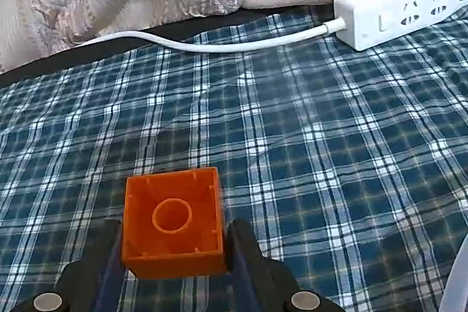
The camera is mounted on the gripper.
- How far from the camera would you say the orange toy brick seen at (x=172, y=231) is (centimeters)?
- It's roughly 10.8 cm from the lens.
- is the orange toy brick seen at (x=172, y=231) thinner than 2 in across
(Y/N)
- Y
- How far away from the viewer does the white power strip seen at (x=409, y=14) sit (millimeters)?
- 278 mm from the camera.
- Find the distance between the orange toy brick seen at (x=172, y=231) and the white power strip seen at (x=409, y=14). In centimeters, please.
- Best guess: 29.8 cm.
